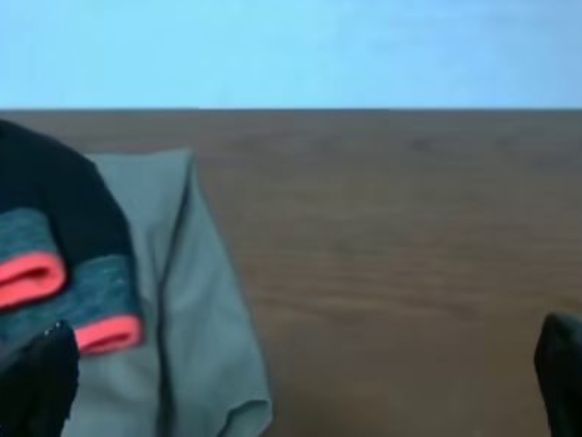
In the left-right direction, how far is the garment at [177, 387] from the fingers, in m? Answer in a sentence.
Measured left/right from the fingertips, the garment at [177, 387] sits 0.065 m to the left.
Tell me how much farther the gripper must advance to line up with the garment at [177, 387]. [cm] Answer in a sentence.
The remaining forward travel before the fingers are even with the garment at [177, 387] is 11.2 cm.
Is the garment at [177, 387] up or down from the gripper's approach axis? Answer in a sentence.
In the gripper's own frame, the vertical direction toward the garment at [177, 387] is down.
